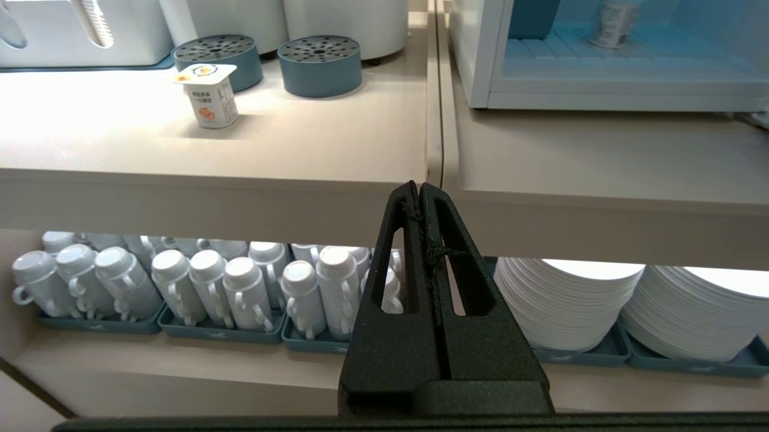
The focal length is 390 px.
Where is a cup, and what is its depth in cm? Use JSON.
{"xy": [207, 96], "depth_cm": 45.6}
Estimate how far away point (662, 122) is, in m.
0.484
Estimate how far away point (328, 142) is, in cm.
45.3
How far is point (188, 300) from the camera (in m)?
0.775
